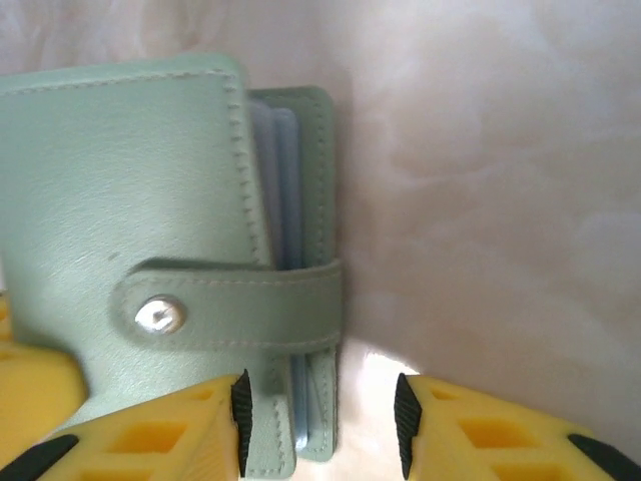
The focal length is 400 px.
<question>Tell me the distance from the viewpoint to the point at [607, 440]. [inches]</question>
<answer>Estimated at 2.9 inches.</answer>
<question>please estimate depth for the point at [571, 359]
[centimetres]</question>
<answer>Approximately 7.5 centimetres.</answer>
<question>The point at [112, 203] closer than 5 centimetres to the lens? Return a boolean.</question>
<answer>false</answer>
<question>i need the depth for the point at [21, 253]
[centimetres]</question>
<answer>Maybe 9.3 centimetres.</answer>
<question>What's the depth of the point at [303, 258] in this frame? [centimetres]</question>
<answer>Close to 9.7 centimetres.</answer>
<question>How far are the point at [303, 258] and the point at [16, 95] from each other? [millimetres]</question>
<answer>Close to 70 millimetres.</answer>
